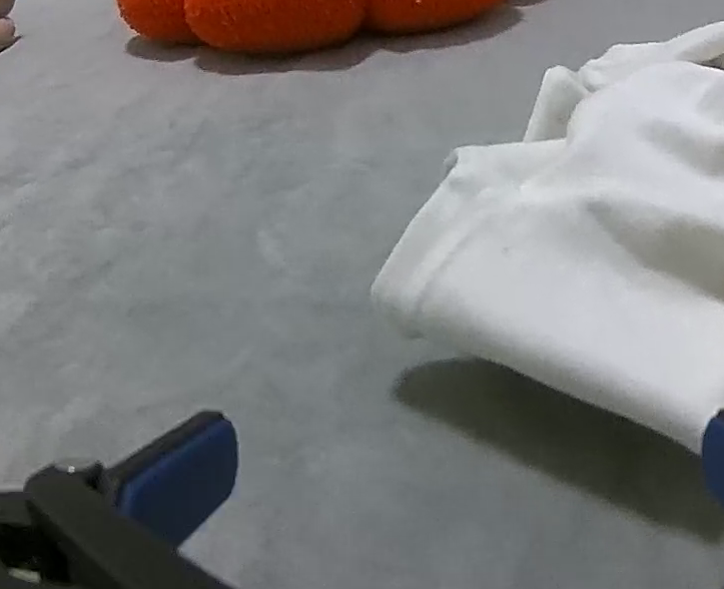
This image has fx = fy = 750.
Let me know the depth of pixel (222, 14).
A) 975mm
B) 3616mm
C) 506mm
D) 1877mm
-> C) 506mm
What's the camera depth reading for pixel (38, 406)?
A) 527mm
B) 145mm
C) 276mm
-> C) 276mm
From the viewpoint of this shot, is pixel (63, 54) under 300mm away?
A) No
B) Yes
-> A) No
